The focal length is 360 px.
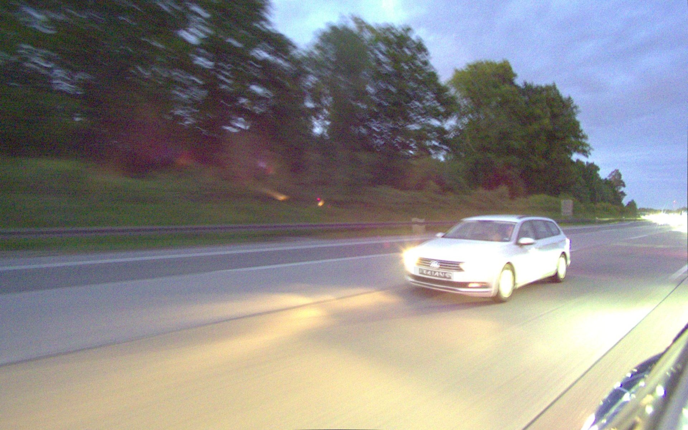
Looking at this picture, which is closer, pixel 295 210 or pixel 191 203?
pixel 191 203

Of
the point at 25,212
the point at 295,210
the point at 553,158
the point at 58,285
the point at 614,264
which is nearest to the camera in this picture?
the point at 58,285

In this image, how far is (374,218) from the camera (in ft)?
92.3

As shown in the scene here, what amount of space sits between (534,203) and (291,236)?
154 feet

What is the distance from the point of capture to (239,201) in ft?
72.6

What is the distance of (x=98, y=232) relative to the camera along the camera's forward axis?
13.5 metres

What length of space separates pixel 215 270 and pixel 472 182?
57.7m

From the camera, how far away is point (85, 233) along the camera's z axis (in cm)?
1326

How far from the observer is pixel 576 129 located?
69759 mm

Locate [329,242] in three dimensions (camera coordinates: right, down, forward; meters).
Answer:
(-0.50, 1.51, 17.61)

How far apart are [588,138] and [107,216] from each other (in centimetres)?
8027

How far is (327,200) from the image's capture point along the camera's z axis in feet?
88.7

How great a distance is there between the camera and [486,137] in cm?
6054

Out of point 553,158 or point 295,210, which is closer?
point 295,210

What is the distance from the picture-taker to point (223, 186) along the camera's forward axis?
72.9 ft

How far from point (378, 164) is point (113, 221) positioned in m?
36.5

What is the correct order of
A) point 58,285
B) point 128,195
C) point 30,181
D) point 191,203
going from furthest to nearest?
point 191,203 > point 128,195 > point 30,181 > point 58,285

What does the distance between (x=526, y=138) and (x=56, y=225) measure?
70890 mm

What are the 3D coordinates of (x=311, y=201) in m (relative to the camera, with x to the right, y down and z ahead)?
(-2.09, -0.64, 26.25)

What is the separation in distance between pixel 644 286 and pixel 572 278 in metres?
1.27

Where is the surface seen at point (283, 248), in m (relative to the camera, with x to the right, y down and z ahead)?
(-2.32, 1.50, 14.91)

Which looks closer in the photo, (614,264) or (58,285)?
(58,285)

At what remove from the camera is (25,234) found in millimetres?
12177
